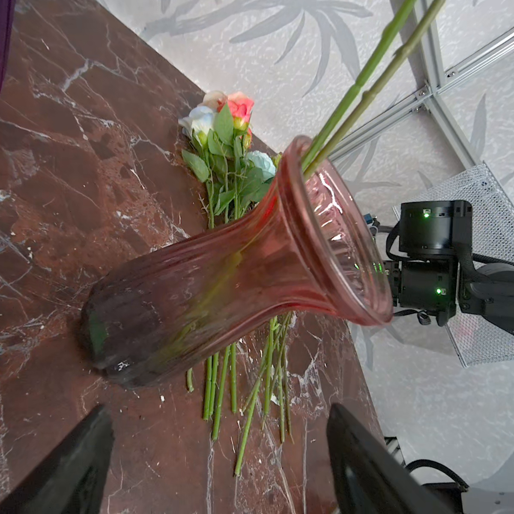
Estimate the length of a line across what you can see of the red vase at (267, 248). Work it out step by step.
Actual span ≈ 21.0 cm
Edge pixels: (90, 295), (365, 223)
Span in the image = √((365 − 90)² + (295 − 223)²) = 284 px
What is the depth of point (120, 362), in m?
0.21
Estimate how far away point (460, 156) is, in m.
0.67
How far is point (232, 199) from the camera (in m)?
0.46
